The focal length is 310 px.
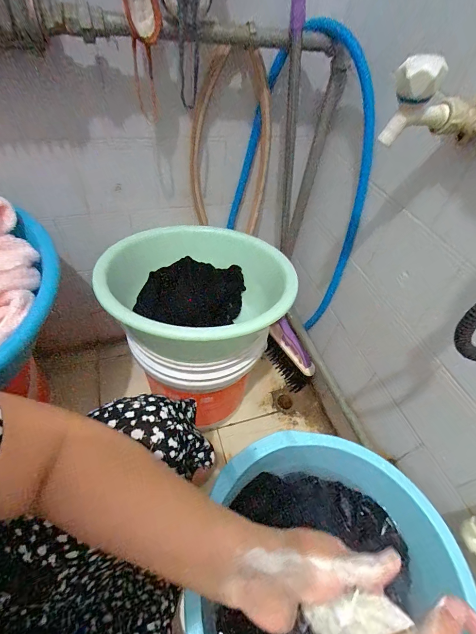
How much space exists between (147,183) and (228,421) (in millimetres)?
635

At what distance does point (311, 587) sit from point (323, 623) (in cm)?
3.6

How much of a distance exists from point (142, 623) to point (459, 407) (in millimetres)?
586

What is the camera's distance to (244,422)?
88.4cm

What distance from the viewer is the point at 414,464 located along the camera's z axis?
0.592 m

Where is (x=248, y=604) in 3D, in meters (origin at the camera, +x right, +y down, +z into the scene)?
(0.008, 0.218, 0.236)

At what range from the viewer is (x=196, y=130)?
1.878 ft

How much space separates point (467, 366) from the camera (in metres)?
0.458

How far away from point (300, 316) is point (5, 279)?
0.658m

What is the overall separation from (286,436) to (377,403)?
0.296m

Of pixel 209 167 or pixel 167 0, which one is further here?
pixel 209 167

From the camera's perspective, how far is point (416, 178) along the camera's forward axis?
0.486 metres

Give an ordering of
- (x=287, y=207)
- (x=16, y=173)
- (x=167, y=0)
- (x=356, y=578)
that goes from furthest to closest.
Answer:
1. (x=287, y=207)
2. (x=16, y=173)
3. (x=167, y=0)
4. (x=356, y=578)

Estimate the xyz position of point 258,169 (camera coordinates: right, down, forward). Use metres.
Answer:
(0.044, -0.320, 0.678)

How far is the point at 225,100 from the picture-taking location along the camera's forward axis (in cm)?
56.8

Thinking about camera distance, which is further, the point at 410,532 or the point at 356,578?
the point at 410,532

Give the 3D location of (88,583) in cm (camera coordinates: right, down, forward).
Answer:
(-17.9, 32.0, 37.4)

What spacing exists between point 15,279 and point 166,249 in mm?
290

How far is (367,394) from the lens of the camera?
0.689 meters

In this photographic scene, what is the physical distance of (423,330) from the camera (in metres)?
0.516

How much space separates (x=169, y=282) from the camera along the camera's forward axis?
624mm

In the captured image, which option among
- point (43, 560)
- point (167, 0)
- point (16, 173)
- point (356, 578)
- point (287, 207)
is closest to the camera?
point (356, 578)

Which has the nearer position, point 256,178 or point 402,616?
point 402,616
